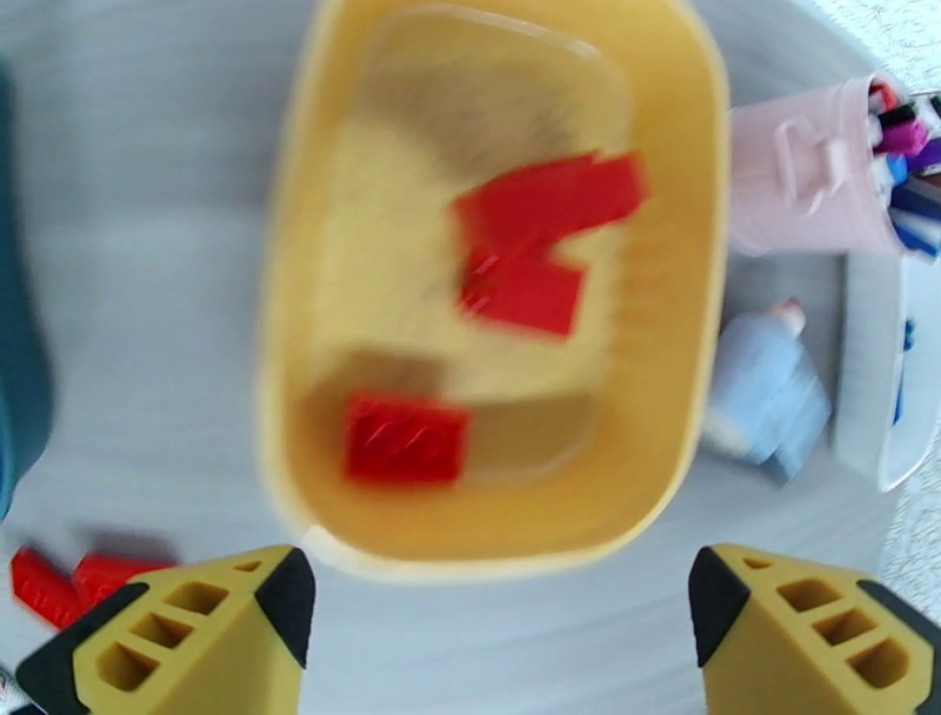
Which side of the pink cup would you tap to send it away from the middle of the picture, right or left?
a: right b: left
b: left
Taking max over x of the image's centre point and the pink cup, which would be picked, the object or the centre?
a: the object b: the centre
a: the object
